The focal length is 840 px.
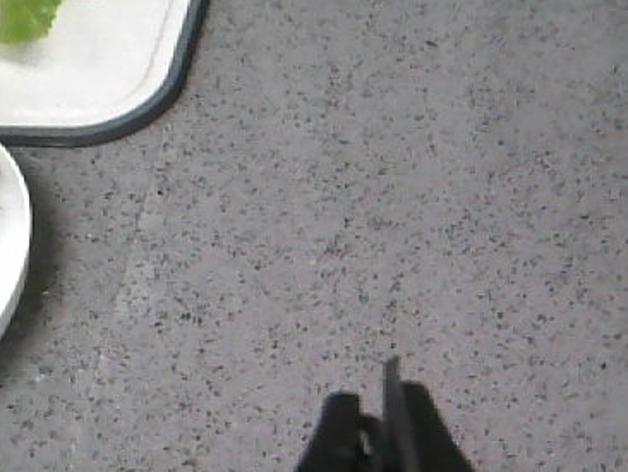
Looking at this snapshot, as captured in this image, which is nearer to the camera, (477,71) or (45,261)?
(45,261)

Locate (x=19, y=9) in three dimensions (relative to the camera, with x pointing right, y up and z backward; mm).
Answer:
(-145, 112, -427)

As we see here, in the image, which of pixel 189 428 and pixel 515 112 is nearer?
pixel 189 428

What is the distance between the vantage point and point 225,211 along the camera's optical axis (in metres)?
0.361

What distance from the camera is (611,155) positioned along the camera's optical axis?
0.359 meters

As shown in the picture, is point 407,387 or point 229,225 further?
point 229,225

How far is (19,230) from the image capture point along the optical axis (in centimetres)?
34.5

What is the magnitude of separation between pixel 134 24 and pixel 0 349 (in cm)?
18.3

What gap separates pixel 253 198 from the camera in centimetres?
36.4

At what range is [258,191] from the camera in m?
0.366

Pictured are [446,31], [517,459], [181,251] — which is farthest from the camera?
[446,31]

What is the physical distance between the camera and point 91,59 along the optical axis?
41.8 cm

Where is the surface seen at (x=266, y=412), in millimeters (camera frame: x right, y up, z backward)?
(-17, -63, -303)

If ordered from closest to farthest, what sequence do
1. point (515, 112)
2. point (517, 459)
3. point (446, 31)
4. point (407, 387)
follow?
point (407, 387)
point (517, 459)
point (515, 112)
point (446, 31)

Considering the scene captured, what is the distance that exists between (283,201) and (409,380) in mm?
100

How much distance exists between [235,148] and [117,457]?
0.146 meters

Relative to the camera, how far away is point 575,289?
0.320 meters

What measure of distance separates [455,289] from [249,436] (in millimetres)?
96

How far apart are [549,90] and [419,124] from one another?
0.064 m

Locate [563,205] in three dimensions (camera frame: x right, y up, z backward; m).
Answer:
(0.104, 0.013, -0.345)

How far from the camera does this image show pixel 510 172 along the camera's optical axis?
359mm

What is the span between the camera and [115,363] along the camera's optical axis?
32.2 cm

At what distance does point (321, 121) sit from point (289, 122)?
0.015 meters
